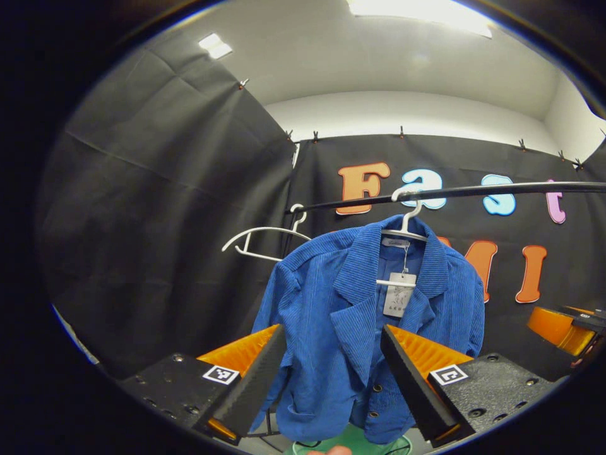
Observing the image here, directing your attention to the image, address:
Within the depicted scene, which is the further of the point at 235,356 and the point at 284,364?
the point at 284,364

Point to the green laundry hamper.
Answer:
[350,446]

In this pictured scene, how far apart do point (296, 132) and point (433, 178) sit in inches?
41.42

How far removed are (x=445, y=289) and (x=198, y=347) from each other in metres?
0.875

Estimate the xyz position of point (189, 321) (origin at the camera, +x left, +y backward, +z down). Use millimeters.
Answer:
(458, -607, 399)

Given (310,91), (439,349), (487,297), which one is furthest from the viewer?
(310,91)

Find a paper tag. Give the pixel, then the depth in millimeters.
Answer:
(398, 294), 316 millimeters

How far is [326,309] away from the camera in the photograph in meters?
0.293

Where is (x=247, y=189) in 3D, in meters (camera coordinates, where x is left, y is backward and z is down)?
(0.278, -0.952, -0.206)

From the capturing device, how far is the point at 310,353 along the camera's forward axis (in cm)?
26.0

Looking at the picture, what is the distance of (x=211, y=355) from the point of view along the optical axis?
0.087 meters

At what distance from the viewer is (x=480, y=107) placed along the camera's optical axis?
1164 millimetres

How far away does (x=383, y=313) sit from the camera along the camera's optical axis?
0.323 meters

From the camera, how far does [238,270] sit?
2.908ft

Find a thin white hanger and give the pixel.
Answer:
(404, 230)

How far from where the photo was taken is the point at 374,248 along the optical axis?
0.948ft

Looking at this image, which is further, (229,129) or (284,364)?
(229,129)

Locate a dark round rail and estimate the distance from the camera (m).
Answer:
(502, 188), 0.188 m

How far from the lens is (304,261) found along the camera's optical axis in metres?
0.327

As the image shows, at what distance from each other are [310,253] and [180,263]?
1.823 ft

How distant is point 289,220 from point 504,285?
1.166m

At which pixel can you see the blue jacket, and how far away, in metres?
(363, 335), 0.267 metres
